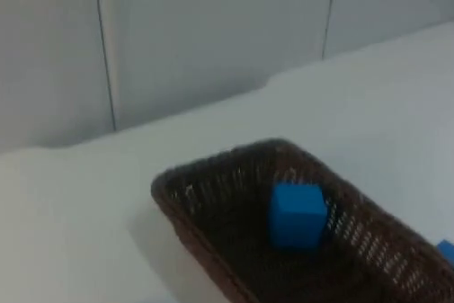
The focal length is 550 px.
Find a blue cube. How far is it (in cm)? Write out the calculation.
Location: (298, 214)
Edges: (294, 249), (302, 183)
Size in pixels = sqrt((302 - 294)^2 + (249 - 183)^2) = 66 px
True size: about 7.1 cm
Distance = focal length * true size / size in pixels = 550 * 7.1 / 66 = 59.2 cm
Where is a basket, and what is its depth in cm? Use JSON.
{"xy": [209, 262], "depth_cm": 50.2}
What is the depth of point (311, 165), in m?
0.62
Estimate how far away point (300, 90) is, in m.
0.88
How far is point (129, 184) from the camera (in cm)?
70.0
